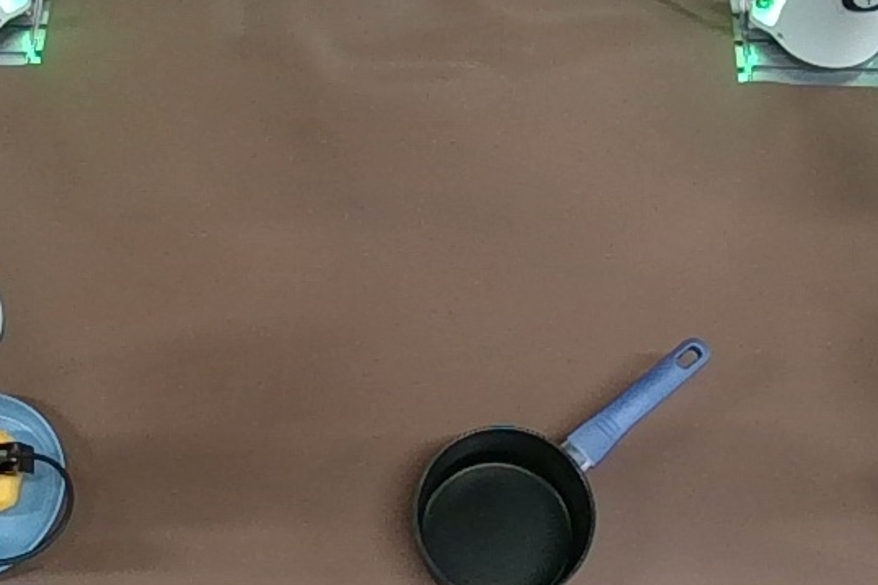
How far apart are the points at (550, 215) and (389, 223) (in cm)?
18.1
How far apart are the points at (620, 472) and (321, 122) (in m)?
0.52
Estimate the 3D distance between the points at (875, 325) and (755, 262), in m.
0.14
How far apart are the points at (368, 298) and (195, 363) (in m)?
0.20
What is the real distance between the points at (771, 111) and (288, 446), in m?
0.68
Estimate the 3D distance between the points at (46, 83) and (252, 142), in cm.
25.5
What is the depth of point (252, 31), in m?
1.26
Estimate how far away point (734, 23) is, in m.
1.27
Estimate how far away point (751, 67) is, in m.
1.25
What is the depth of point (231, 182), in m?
1.20
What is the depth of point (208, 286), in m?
1.16
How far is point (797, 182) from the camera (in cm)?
120.1
